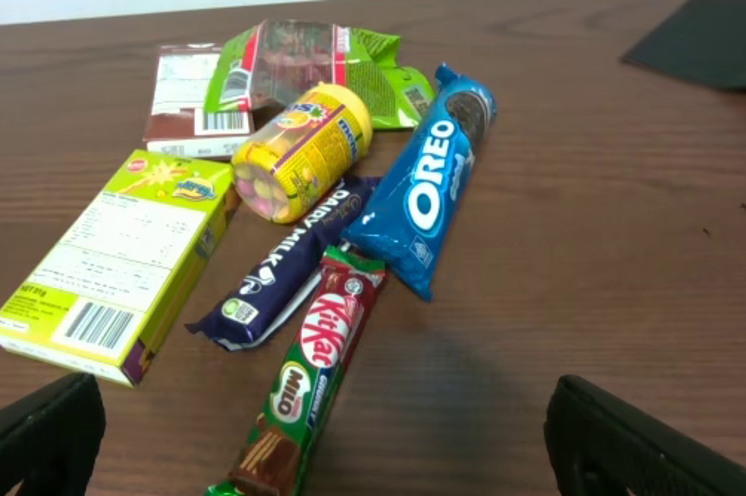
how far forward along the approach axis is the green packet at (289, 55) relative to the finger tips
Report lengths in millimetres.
The green packet at (289, 55): 348 millimetres.
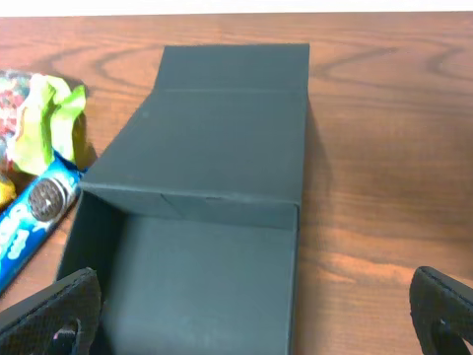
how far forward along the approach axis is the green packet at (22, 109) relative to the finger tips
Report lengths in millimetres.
The green packet at (22, 109): 321 millimetres.
